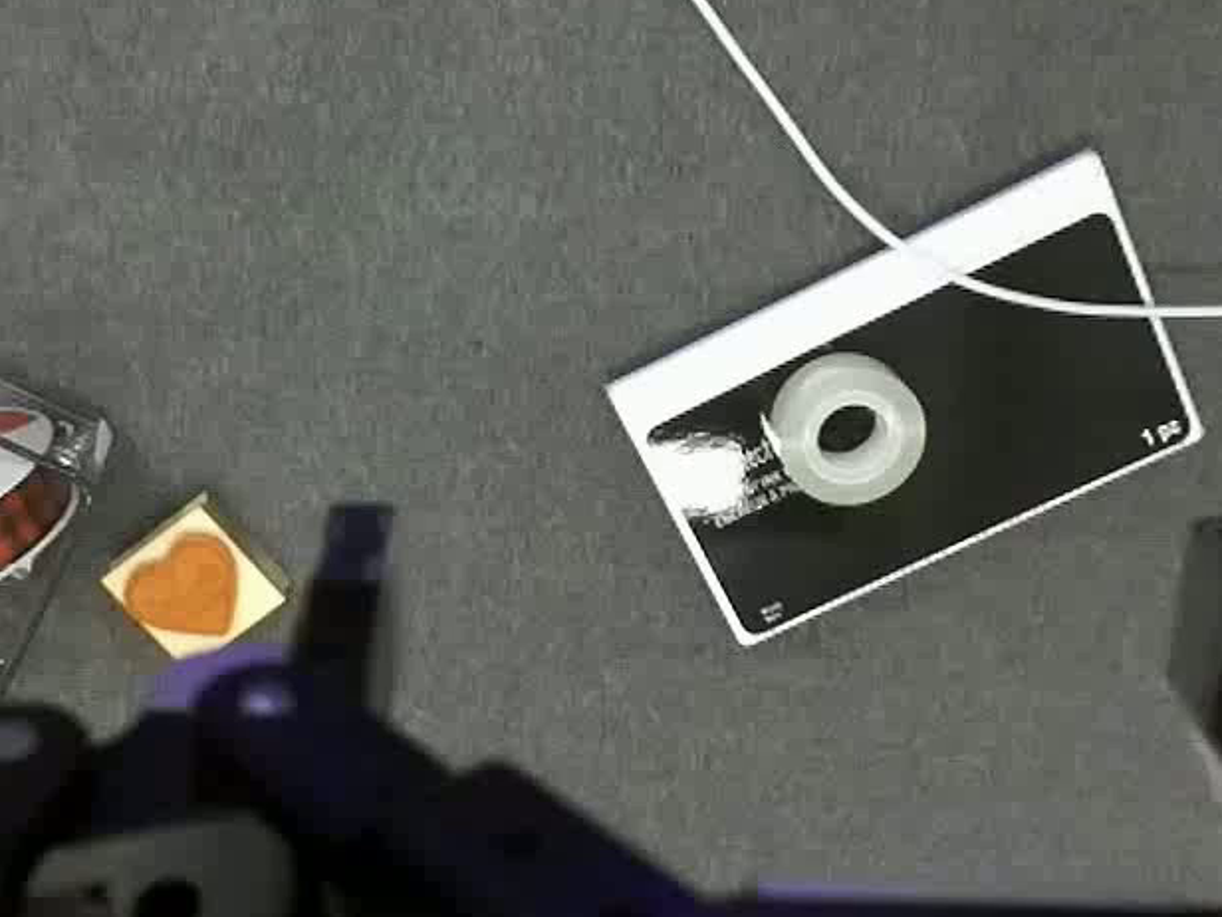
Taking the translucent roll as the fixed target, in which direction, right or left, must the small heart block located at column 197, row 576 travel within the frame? right
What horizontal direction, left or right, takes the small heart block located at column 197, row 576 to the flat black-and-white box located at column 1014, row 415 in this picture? right
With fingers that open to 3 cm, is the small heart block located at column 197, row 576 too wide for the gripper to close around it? Yep
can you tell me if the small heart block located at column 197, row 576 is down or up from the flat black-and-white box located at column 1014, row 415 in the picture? down
